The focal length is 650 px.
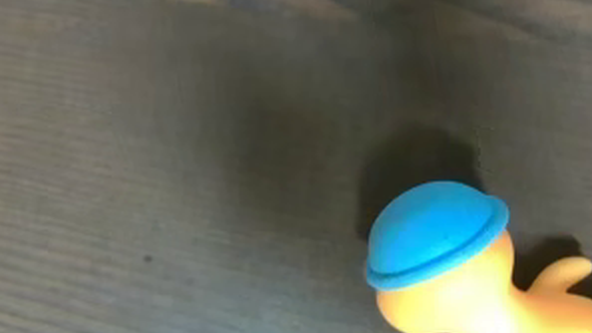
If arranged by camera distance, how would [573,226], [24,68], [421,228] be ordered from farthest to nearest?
1. [24,68]
2. [573,226]
3. [421,228]

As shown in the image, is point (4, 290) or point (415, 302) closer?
point (415, 302)

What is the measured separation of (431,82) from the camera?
280 millimetres

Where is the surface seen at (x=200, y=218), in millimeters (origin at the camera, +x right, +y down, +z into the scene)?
(-41, 22, 272)

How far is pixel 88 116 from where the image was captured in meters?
0.28

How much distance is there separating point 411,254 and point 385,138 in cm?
7.2

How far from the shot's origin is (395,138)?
0.904 feet

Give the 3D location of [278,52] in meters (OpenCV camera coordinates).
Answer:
(-0.008, -0.049, 0.286)

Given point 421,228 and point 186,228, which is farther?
point 186,228

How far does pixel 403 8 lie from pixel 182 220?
0.13 meters

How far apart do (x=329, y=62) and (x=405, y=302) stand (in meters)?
0.11

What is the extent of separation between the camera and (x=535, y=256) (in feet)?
0.86

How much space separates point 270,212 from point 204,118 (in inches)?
1.98

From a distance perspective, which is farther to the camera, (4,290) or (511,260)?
(4,290)

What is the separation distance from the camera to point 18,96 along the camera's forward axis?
0.942 ft

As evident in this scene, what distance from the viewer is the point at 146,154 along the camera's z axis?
0.915ft

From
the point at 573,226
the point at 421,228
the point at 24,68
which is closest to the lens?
the point at 421,228

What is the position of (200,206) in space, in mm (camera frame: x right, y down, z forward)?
(-41, 17, 273)

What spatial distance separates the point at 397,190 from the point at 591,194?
76 millimetres

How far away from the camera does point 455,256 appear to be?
8.34 inches

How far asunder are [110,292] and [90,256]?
1.8 cm

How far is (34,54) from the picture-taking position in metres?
0.29

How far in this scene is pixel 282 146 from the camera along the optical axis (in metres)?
0.28
